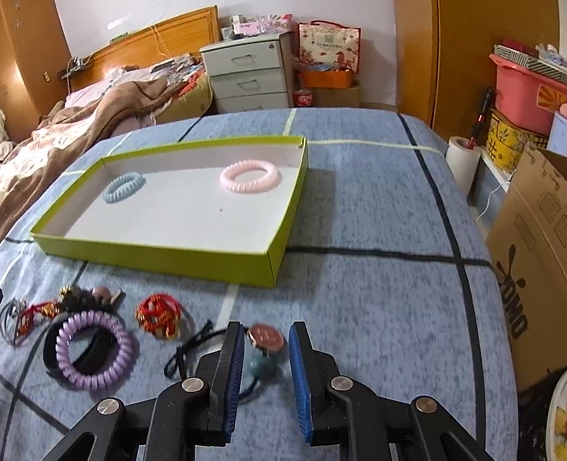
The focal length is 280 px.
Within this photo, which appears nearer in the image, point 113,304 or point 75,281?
point 113,304

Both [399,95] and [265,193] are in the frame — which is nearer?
[265,193]

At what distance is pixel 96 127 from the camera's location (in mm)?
701

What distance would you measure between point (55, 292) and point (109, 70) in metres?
2.222

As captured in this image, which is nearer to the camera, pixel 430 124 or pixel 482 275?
pixel 482 275

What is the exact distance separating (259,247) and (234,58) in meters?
1.300

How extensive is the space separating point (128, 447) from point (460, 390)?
154 millimetres

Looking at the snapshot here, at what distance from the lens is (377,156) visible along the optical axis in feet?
0.913

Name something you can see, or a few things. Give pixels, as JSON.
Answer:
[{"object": "beaded hair tie", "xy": [265, 343]}]

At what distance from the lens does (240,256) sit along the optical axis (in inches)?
6.10

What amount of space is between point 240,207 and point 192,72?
1.497m

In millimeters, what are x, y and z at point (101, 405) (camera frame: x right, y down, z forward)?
(-51, 48, 54)

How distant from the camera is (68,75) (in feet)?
4.904

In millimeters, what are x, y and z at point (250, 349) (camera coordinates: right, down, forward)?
(-18, 66, 145)

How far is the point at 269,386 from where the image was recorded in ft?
0.417

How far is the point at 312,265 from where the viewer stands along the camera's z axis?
7.22 inches

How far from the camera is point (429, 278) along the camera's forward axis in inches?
6.46

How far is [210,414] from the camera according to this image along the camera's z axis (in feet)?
0.203
